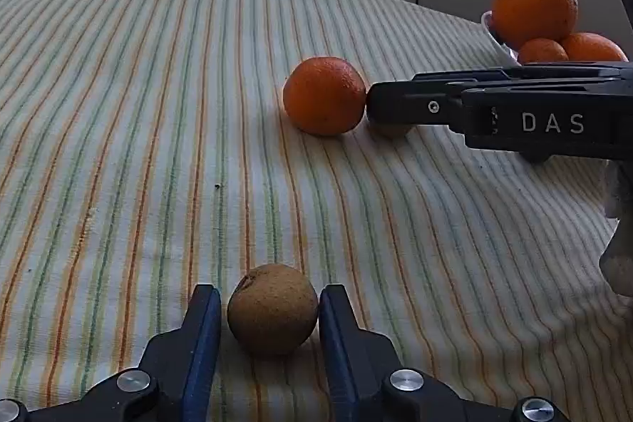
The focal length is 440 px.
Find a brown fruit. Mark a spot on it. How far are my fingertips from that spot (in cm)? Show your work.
Where the fingertips would meet: at (269, 300), depth: about 13.1 cm
Brown fruit: at (272, 308), depth: about 10.5 cm
Forward = object depth - fingertip depth = 10.5 - 13.1 = -2.6 cm
Right of the fingertips: about 0.1 cm
Down from the fingertips: about -0.5 cm
Distance = sqrt(forward^2 + right^2 + down^2) = sqrt((-2.6)^2 + 0.1^2 + (-0.5)^2) = 2.6 cm
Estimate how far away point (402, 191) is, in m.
0.178
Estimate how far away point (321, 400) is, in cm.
10.6
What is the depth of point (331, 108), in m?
0.186
